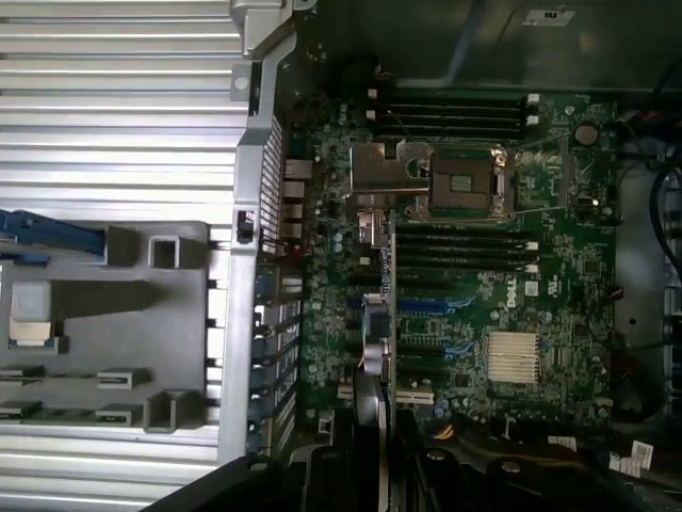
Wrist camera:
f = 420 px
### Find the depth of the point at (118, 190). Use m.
~0.440 meters

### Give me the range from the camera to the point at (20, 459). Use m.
~0.428 meters

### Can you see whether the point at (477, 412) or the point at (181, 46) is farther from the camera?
the point at (181, 46)

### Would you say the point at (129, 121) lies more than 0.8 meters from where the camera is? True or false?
false

